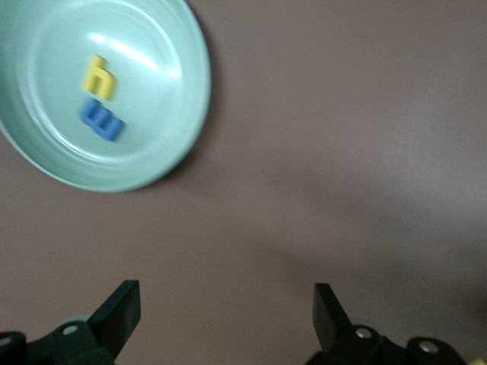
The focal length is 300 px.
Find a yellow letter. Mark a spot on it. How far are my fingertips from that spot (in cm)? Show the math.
Where the fingertips would meet: at (227, 297), depth ≈ 16.4 cm
Yellow letter: at (99, 81), depth ≈ 26.6 cm
Forward = object depth − fingertip depth = 26.6 − 16.4 = 10.2 cm
Right of the fingertips ≈ -12.3 cm
Down from the fingertips ≈ -15.7 cm
Straight-line distance = √(forward² + right² + down²) = √(10.2² + (-12.3)² + (-15.7)²) = 22.4 cm
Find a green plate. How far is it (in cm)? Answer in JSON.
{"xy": [149, 42], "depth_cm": 25.8}
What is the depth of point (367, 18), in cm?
24.9
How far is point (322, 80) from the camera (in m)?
0.26
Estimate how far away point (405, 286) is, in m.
0.30
